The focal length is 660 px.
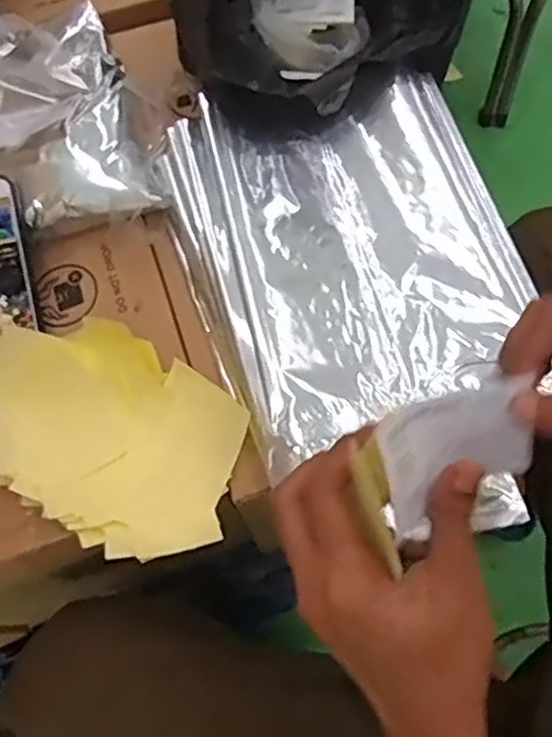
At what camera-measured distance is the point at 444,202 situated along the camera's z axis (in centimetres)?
49.2

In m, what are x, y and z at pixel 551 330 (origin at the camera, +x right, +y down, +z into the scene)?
(0.121, -0.017, 0.288)

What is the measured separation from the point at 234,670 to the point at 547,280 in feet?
1.168

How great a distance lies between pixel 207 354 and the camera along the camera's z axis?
1.598 feet

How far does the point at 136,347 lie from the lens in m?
0.463

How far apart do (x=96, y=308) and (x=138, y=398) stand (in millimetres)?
94

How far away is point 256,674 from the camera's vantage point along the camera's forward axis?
1.501 feet

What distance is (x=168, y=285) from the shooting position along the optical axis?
509 millimetres

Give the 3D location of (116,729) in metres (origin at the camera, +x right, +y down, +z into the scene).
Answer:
(-0.091, 0.206, 0.401)

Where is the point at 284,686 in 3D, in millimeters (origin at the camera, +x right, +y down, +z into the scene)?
(6, 211, 459)

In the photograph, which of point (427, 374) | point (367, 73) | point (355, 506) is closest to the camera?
point (355, 506)

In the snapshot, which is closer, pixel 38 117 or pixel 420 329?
pixel 420 329

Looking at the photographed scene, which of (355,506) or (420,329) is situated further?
(420,329)

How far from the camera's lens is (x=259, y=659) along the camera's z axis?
467 mm

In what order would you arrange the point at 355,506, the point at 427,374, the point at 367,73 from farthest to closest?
the point at 367,73 > the point at 427,374 > the point at 355,506

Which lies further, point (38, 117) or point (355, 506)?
point (38, 117)

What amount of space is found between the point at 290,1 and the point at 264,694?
507 mm

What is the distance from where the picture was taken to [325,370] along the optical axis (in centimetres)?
44.8

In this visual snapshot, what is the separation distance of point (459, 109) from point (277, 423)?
92.4cm

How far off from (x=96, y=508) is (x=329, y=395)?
16.7 centimetres

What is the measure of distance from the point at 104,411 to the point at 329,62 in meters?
0.321

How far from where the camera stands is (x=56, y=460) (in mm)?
448

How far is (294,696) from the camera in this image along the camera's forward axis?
0.457 meters
